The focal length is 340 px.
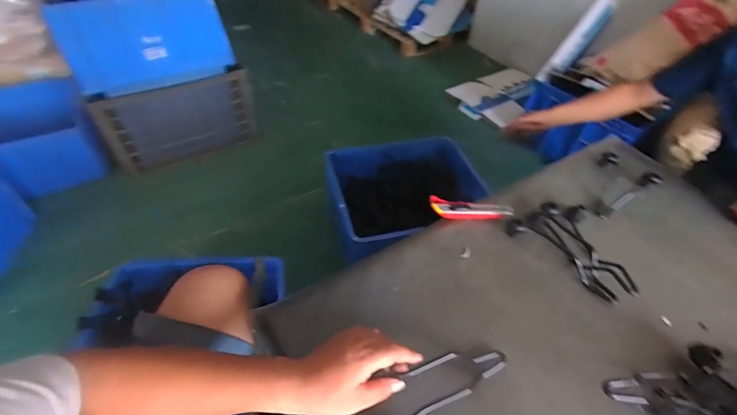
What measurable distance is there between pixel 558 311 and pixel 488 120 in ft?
6.539

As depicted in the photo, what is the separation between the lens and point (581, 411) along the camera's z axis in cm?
43.8

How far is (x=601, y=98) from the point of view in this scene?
0.988 metres

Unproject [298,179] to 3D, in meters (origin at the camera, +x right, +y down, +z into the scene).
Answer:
(-0.332, -0.135, 1.613)

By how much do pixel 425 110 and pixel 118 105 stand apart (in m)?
1.680

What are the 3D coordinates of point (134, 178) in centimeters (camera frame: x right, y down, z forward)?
(-89.4, -11.0, 129.4)

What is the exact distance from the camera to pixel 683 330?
51.8cm

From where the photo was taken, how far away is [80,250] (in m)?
1.253

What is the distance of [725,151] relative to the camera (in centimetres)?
87.8

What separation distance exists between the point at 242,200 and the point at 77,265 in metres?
0.630

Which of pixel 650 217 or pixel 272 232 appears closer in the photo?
pixel 650 217

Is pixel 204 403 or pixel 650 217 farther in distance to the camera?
pixel 650 217

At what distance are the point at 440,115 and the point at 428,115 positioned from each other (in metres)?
0.079

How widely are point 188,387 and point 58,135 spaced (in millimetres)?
1021

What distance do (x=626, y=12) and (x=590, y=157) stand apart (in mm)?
1492

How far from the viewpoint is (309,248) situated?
185.0 centimetres

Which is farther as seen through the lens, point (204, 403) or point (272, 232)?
point (272, 232)

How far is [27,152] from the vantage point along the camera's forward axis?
3.217 feet

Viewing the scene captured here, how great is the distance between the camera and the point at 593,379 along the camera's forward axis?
0.464 metres

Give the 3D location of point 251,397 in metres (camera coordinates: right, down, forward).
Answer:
(-0.125, 0.202, 0.362)

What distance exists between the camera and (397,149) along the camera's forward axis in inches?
57.76

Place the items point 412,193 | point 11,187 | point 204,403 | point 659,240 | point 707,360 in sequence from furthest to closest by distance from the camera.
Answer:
1. point 412,193
2. point 11,187
3. point 659,240
4. point 707,360
5. point 204,403

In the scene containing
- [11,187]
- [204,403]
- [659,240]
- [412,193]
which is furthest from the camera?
[412,193]
